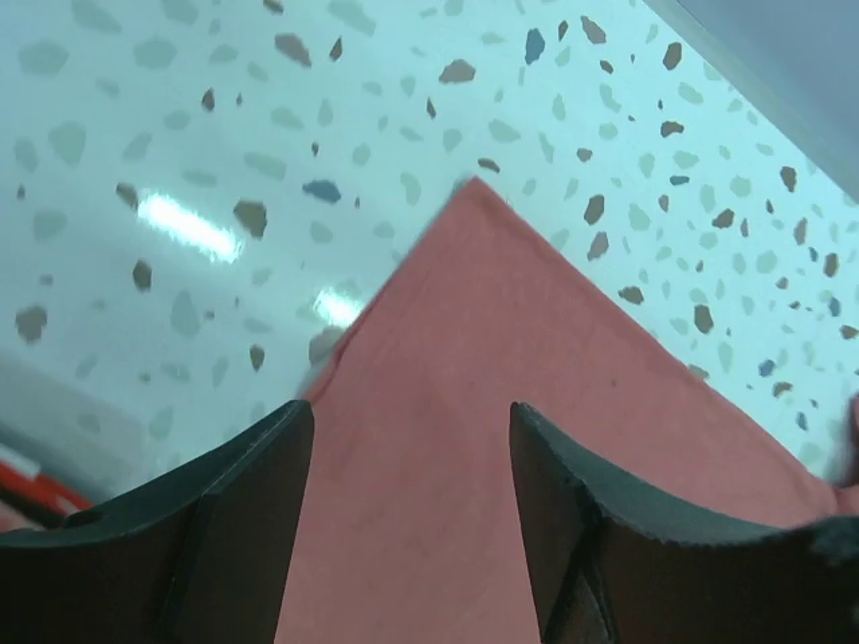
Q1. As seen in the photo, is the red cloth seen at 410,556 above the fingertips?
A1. No.

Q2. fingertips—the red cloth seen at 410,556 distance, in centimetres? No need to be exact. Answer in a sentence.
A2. Measured from the fingertips, the red cloth seen at 410,556 is 18cm away.

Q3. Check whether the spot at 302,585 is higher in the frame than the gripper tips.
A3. No.

